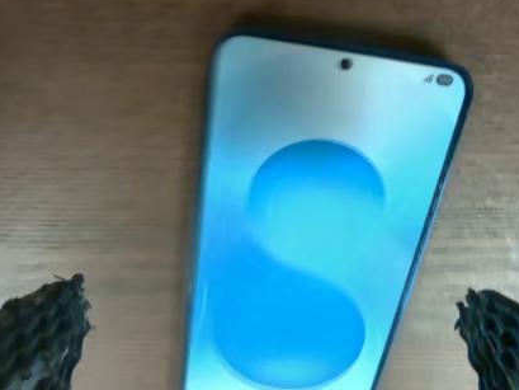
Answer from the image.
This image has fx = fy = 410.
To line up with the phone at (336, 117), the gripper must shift right.
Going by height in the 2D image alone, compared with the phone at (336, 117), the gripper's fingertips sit lower.
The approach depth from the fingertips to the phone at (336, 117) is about 4.7 centimeters.
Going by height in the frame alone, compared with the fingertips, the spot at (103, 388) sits lower.
